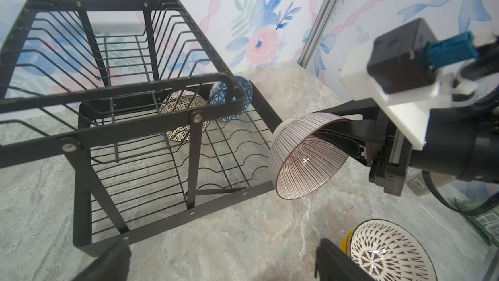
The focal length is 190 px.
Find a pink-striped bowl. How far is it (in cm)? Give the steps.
Location: (305, 159)
Edges: (307, 194), (309, 113)
Size in pixels = √((309 - 307)² + (194 - 113)²) = 81 px
Real size ≈ 10.6 cm
Distance from the camera = focal length · real size / size in pixels = 190 · 10.6 / 81 = 24.9 cm
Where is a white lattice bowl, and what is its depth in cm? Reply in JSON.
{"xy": [385, 250], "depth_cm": 32.0}
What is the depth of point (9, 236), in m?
0.298
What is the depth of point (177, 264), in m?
0.309
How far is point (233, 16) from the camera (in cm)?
54.4
